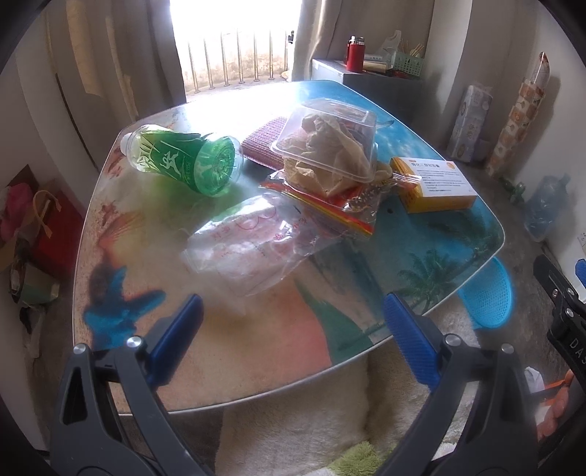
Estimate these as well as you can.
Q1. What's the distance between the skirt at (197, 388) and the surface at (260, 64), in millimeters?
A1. Not in view.

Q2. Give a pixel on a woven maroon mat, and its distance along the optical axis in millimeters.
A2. (264, 143), 261 mm

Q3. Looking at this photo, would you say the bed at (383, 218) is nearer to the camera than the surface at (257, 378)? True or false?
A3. No bed in this image.

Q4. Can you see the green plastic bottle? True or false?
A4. True.

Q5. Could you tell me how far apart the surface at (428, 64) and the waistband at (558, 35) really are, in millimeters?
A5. Waistband not visible.

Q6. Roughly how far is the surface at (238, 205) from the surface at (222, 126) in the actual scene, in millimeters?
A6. Around 226 mm.

